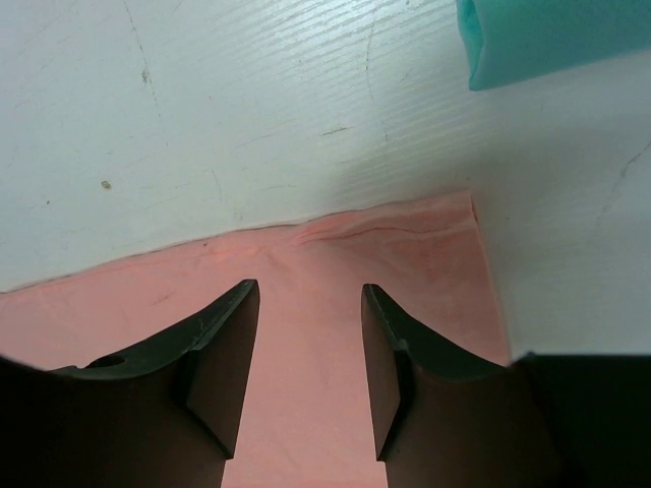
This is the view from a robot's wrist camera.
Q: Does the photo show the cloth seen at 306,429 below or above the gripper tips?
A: Below.
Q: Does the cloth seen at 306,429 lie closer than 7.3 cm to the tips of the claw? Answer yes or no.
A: No.
